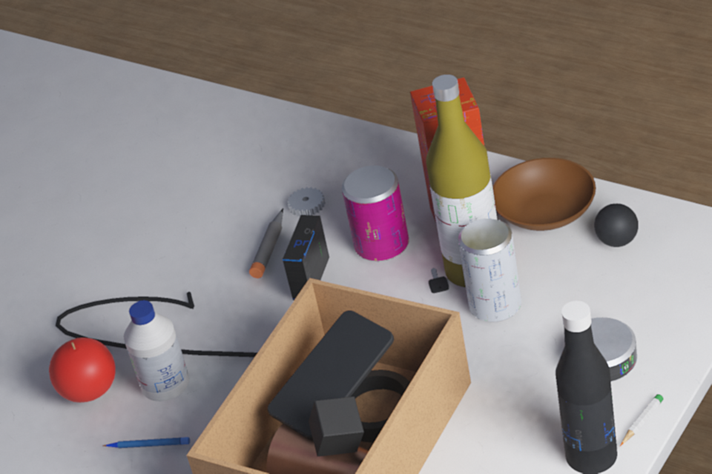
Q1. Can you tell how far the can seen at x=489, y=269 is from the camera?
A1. Approx. 219 cm.

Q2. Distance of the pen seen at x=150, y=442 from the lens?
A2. Approx. 218 cm.

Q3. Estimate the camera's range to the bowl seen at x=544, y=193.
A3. Approx. 242 cm.

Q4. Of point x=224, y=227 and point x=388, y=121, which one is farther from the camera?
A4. Point x=388, y=121.

